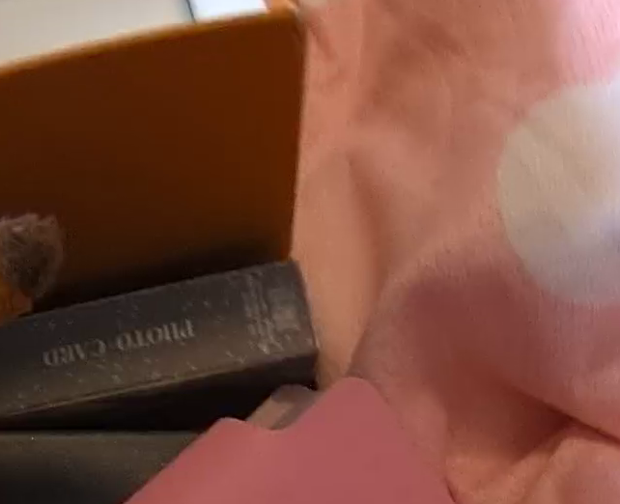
Q1. how far past point 548,285 is point 377,94, depth-wise
Spell it out.
A1. three inches

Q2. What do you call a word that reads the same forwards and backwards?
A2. A palindrome

Q3. Point 617,245 or point 23,169: which one is nearer the camera?
A3. point 23,169

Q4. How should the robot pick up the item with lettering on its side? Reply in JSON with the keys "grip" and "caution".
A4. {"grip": "close gently on the two opposite long sides", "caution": "avoid crushing it or knocking the things next to it"}

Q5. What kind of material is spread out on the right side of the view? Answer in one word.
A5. Fabric

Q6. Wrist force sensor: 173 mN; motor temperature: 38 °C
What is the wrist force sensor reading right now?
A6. 173 mN

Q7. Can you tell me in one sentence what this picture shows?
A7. A dark box marked "PHOTO CARD" sits beside an orange-brown panel or box on pink fabric with a pale round spot, with a pink shape poking in at the bottom.

Q8. How far does the camera sit from point 246,174? Spell it out.
A8. six inches

Q9. Give me the depth of the dark box near 138,343. Spell it out.
A9. six inches

